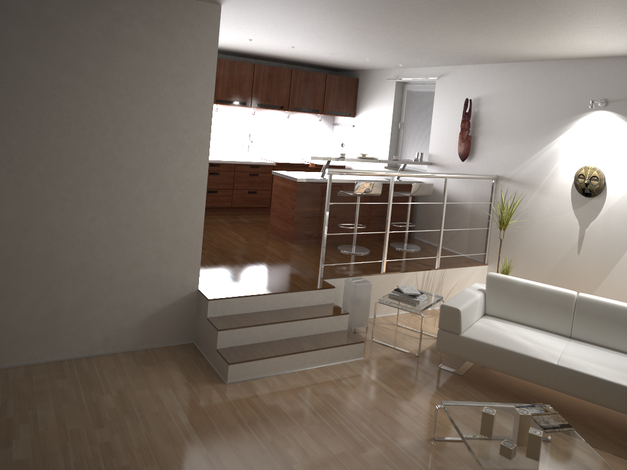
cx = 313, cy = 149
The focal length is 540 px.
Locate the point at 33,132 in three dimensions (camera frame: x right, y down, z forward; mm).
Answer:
(-1955, -117, 3749)

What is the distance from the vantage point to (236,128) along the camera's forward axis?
27.5ft

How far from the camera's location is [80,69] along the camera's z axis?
3.86m

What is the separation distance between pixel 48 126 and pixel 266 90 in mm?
4305

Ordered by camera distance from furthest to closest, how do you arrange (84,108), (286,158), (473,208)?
(286,158), (473,208), (84,108)

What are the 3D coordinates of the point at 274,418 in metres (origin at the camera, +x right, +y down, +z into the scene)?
(-0.26, 1.74, 3.47)

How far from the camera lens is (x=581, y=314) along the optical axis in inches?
169

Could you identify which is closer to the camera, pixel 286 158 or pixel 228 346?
pixel 228 346

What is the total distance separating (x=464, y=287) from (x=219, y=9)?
4.08m

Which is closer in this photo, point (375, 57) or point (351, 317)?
point (351, 317)

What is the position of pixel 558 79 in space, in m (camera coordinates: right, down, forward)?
(2.56, -0.73, 5.60)

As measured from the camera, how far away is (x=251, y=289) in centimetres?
460

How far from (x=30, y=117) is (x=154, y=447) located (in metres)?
2.29

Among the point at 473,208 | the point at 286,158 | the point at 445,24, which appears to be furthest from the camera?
the point at 286,158

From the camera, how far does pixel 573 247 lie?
537 centimetres

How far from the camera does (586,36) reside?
4243 millimetres

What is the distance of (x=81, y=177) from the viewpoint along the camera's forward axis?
393cm

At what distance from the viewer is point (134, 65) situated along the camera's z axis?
4.05m

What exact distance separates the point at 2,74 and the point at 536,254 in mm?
5211

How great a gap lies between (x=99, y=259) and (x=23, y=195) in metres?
0.72

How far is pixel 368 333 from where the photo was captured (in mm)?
5031

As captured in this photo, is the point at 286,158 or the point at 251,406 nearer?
the point at 251,406

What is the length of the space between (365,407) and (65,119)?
9.62 feet
